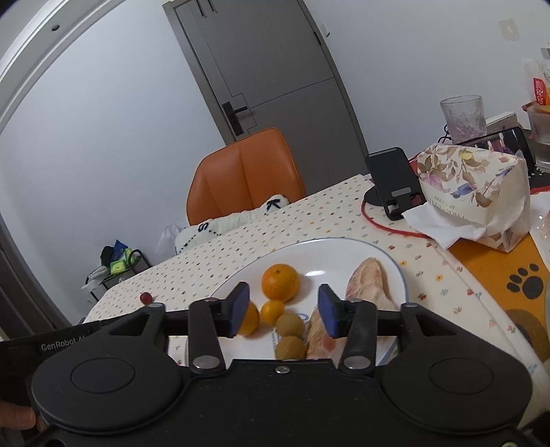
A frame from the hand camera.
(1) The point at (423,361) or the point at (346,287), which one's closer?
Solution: point at (423,361)
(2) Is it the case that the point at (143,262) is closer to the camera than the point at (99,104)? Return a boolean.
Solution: False
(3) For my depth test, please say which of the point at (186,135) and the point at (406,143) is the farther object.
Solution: point at (186,135)
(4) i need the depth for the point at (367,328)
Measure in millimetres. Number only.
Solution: 75
